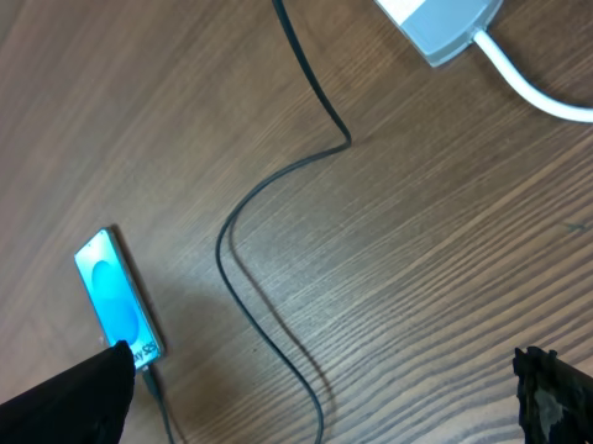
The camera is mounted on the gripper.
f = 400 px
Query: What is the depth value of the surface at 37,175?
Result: 49.5 centimeters
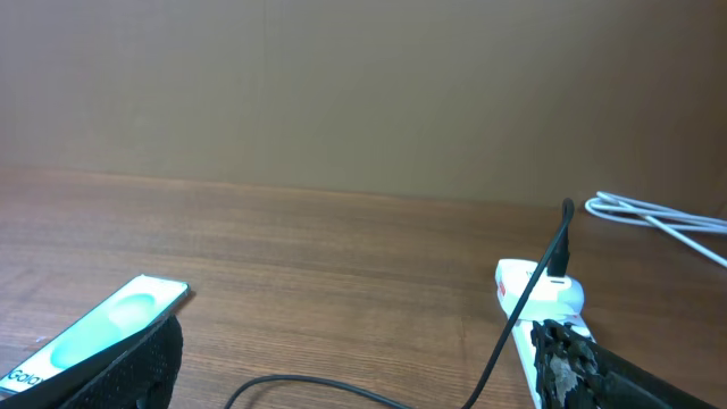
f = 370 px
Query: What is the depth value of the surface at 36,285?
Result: 38.9 centimeters
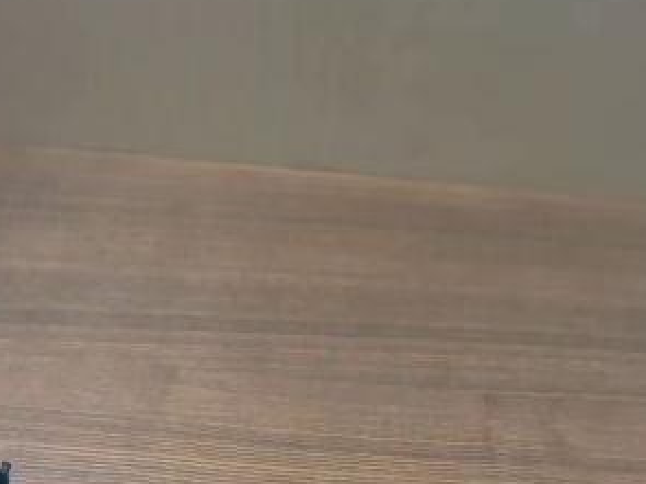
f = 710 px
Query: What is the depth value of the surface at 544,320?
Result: 44.5 centimeters
